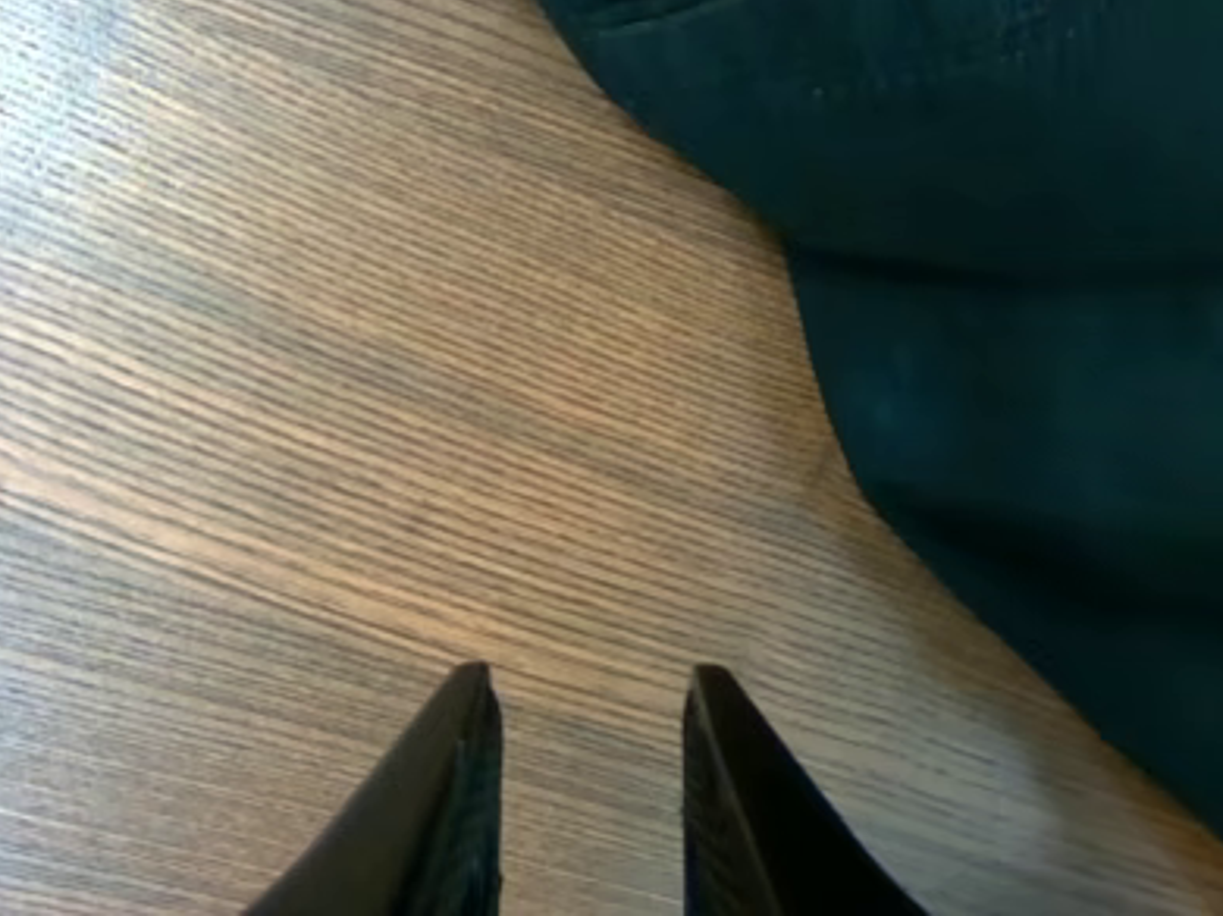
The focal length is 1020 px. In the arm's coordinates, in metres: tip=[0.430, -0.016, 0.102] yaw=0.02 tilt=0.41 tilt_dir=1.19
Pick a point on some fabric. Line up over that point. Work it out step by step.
Fabric: at (1124, 58)
Where the gripper would land: (502, 475)
Gap right in the image: about 0.079 m
Gap up in the image: about 0.071 m
Image right, in the arm's axes = (cos(yaw), sin(yaw)) = (cos(0.02), sin(0.02)) = (1.000, 0.020)
Image up, in the arm's axes = (-sin(yaw), cos(yaw)) = (-0.020, 1.000)
Move = gap right * image right + gap up * image up = 0.079 * (1.000, 0.020) + 0.071 * (-0.020, 1.000) = (0.078, 0.073) m
Target = tip + move = (0.430, -0.016) + (0.078, 0.073) = (0.508, 0.057) m
Length of the move = sqrt(0.078^2 + 0.073^2) = 0.107 m
Lined up already (within 0.02 m)? 0.107 >= 0.02, so no
